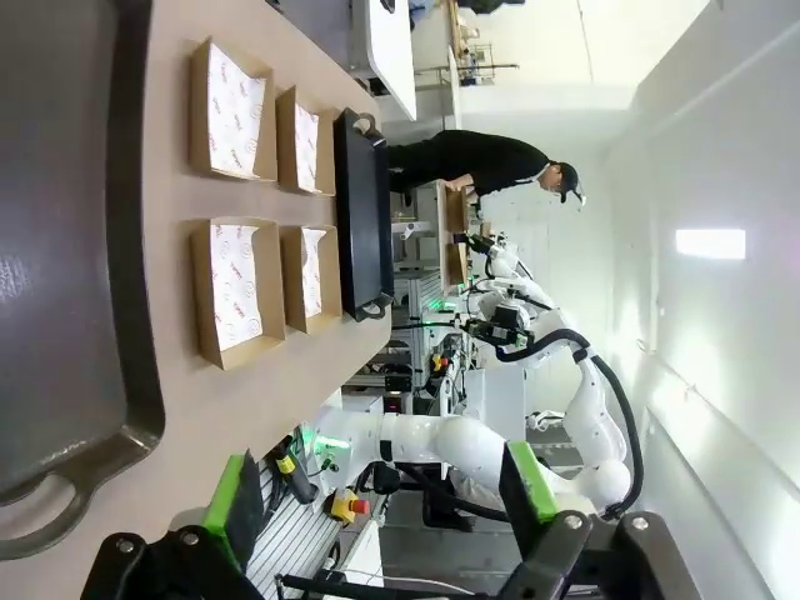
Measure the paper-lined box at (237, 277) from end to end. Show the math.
Real size ≈ 15.5 cm
Endpoints: (234, 218), (243, 363)
Size in pixels = √((243 - 234)² + (363 - 218)²) = 145 px
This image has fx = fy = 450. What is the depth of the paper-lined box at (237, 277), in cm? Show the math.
Distance = focal length · real size / size in pixels = 450 · 15.5 / 145 = 48.1 cm
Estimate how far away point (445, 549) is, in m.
3.805
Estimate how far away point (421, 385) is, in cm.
270.3
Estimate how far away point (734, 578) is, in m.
1.753
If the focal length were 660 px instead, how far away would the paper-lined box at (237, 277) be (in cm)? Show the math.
Distance = focal length · real size / size in pixels = 660 · 15.5 / 145 = 70.6 cm
